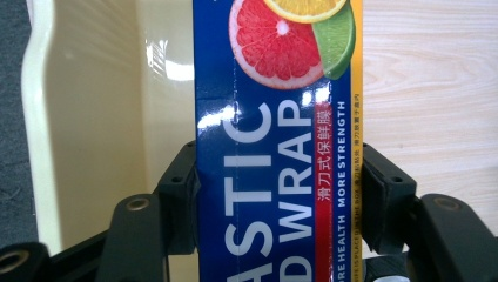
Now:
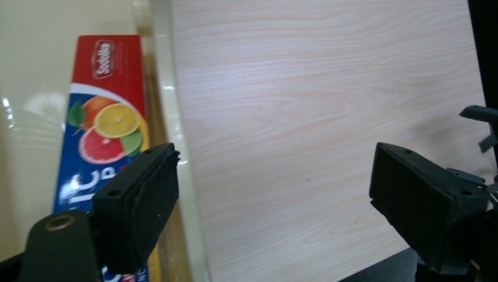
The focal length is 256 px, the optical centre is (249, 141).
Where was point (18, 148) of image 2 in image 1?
[148, 66]
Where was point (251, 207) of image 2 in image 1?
hidden
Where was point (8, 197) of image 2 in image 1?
[139, 109]
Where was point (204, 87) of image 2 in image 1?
hidden
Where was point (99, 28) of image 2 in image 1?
out of view
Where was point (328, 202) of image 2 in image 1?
[415, 173]
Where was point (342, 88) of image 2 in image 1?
[461, 54]
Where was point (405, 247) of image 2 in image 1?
hidden
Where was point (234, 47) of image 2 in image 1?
out of view
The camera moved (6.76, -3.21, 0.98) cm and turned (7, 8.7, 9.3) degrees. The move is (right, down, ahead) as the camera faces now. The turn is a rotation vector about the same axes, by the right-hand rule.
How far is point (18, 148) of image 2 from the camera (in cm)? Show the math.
Match in image 1: (148, 66)
Lens distortion: small
Corrected for the turn = (148, 66) rotated by (-7, -8.7, -9.3) degrees = (94, 116)
Disparity in x = 94 − 18 = 76 px
Pixels from centre = 94 − 249 = -155 px
Depth = (focal length × move right − pixels from centre × move ahead) / disparity = (256 × 6.76 − (-155) × 0.98) / 76 = (1730.56 − (-151.9)) / 76 = 1882.46 / 76 = 24.8 cm
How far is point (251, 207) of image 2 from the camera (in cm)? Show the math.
Match in image 1: hidden, so can't triangulate
Depth ≈ 31.8 cm
